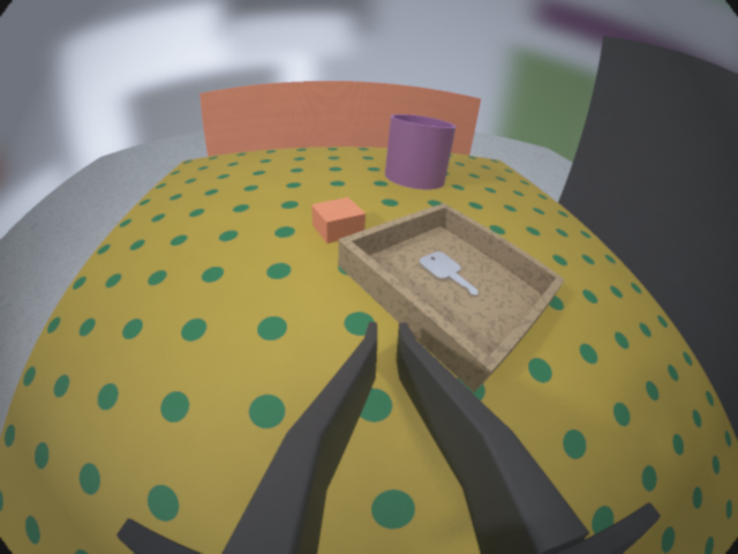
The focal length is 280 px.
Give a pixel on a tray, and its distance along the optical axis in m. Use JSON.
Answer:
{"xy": [481, 267], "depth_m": 0.216}

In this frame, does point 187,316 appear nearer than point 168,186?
Yes

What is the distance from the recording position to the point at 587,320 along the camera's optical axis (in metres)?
0.180

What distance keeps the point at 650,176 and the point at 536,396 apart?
55.9 centimetres

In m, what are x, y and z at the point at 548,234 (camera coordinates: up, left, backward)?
(0.049, -0.210, -0.280)

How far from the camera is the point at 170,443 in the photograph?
0.097 metres

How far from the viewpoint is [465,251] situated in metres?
0.231

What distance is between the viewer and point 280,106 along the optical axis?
0.509 m

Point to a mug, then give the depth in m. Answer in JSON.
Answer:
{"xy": [419, 151], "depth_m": 0.299}

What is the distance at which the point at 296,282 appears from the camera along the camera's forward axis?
0.192 metres

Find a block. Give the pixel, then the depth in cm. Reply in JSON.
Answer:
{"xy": [337, 219], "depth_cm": 21.9}

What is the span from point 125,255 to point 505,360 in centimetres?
33.1

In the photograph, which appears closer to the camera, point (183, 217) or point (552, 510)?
point (552, 510)

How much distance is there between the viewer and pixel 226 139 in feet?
1.736

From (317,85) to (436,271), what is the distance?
1.705 ft

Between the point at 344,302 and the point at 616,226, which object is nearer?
the point at 344,302

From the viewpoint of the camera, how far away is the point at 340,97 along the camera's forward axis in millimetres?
518

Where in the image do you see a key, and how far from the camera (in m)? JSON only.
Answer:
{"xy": [445, 270], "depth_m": 0.202}

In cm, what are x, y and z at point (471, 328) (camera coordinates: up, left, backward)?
(-3.2, -6.4, -16.7)

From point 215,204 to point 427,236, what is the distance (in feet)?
0.755

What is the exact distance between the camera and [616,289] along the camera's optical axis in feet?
0.705
